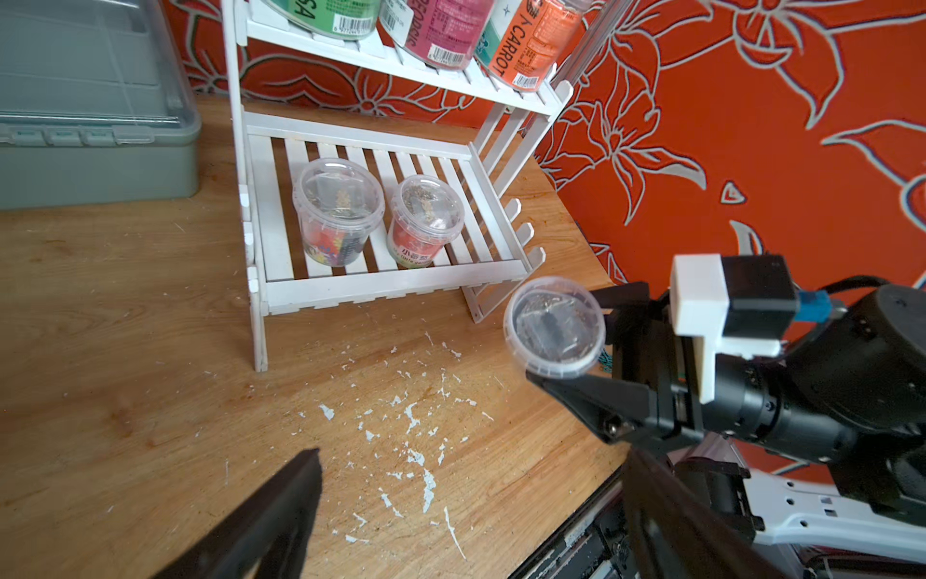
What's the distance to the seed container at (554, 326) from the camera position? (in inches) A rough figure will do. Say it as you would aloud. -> Nine inches.
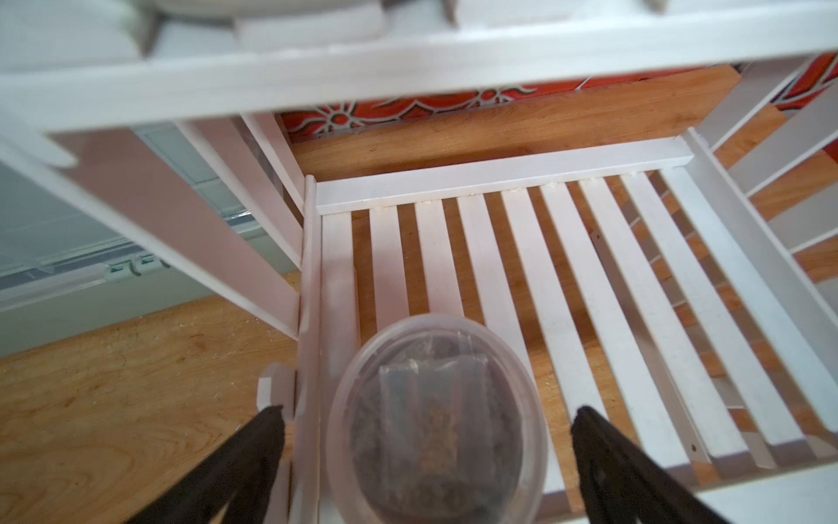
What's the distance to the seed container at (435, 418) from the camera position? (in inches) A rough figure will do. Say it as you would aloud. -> Four inches.
